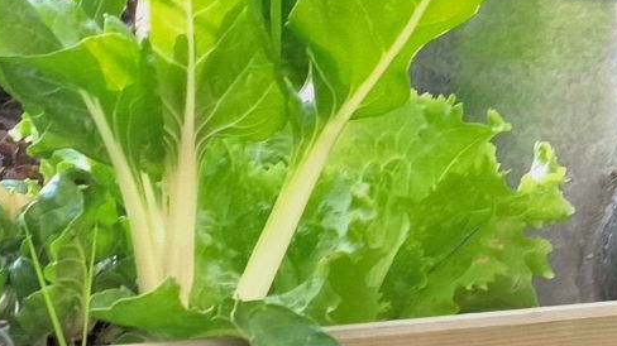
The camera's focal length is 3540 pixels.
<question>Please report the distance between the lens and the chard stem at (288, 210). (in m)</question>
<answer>1.51</answer>
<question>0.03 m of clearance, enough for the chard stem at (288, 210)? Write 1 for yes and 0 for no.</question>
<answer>1</answer>
